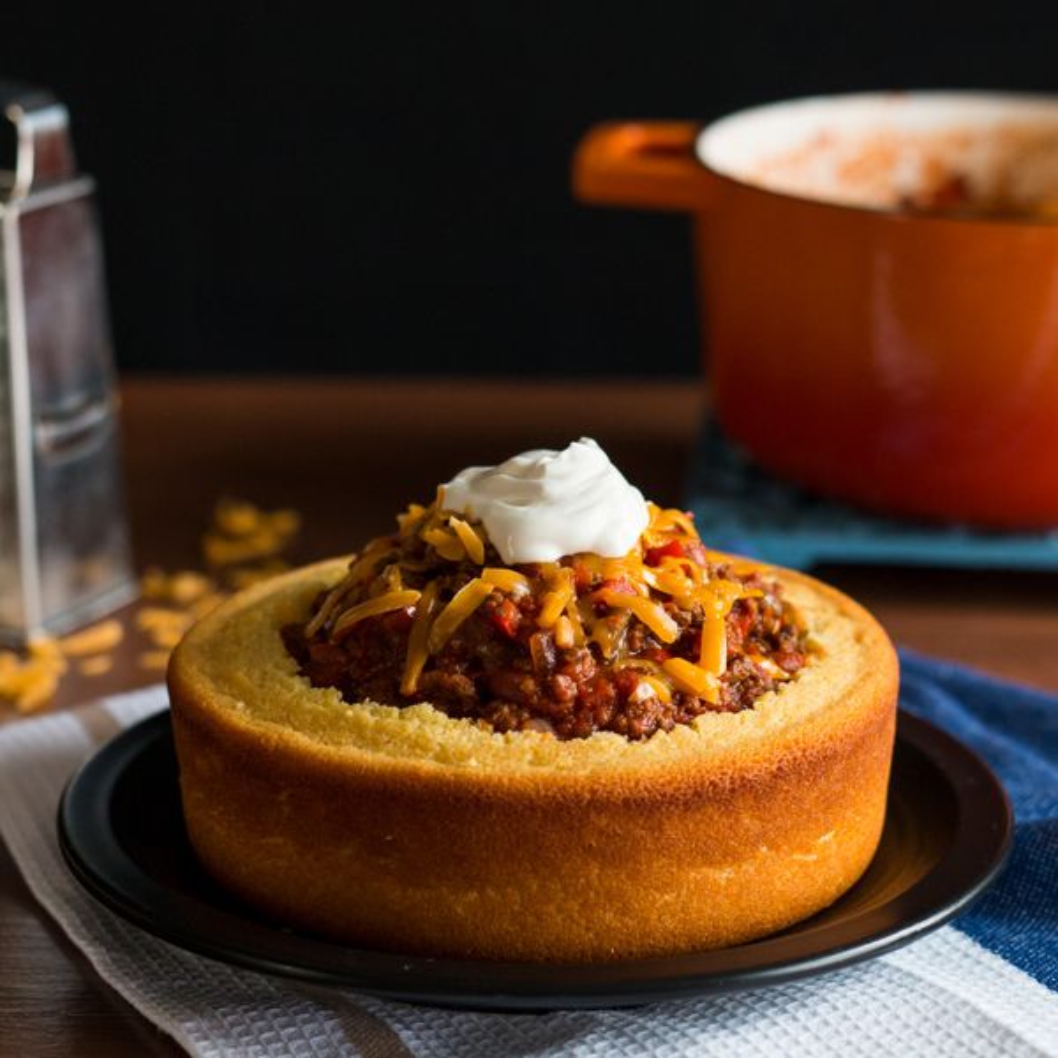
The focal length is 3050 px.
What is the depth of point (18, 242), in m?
1.22
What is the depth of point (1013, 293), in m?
1.25
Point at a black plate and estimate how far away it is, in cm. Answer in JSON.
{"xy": [849, 931], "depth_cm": 85.1}
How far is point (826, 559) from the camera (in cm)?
131.8
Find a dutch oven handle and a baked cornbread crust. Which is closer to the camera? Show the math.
Dutch oven handle: pixel (642, 166), depth ≈ 136.7 cm
Baked cornbread crust: pixel (529, 797), depth ≈ 84.4 cm
Comparison: 84.4 < 136.7
Answer: baked cornbread crust
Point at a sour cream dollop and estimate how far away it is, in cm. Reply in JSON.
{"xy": [552, 505], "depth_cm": 90.0}
